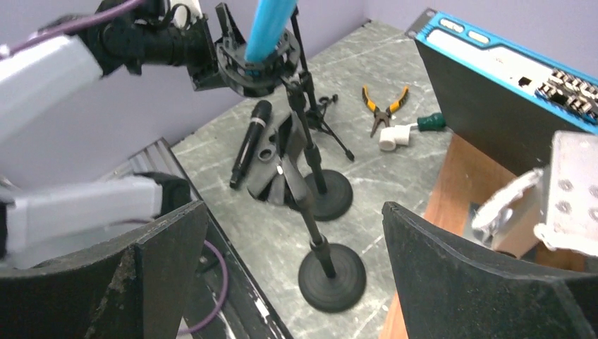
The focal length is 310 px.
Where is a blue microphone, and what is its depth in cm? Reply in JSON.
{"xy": [269, 26], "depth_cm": 31.6}
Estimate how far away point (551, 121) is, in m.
0.296
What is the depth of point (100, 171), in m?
0.737
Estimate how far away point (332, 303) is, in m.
0.461
